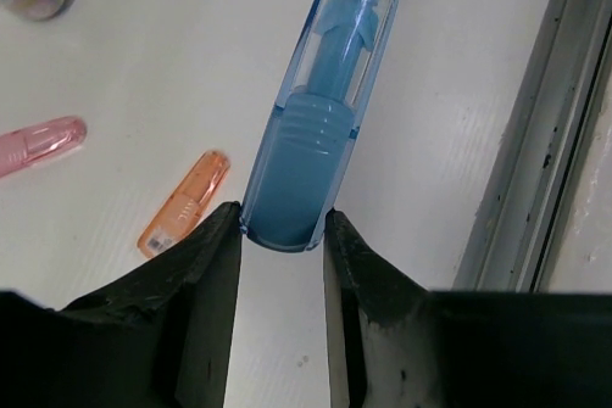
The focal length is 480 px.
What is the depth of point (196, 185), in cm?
33.1
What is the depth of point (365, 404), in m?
0.063
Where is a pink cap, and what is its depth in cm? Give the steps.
Pixel: (1, 155)
Edge pixels: (14, 132), (25, 166)
Span in pixels = sqrt((25 - 14)^2 + (166 - 132)^2) = 36 px
True span: about 2.5 cm
Depth = focal length * true span / span in pixels = 480 * 2.5 / 36 = 33.3 cm
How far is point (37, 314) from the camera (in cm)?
4.1
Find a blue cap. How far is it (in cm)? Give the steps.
Pixel: (310, 135)
Edge pixels: (281, 89), (362, 116)
Span in pixels = sqrt((362 - 281)^2 + (116 - 89)^2) = 85 px
True span: about 2.4 cm
Depth = focal length * true span / span in pixels = 480 * 2.4 / 85 = 13.6 cm
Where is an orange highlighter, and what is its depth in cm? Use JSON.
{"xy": [181, 214], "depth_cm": 32.5}
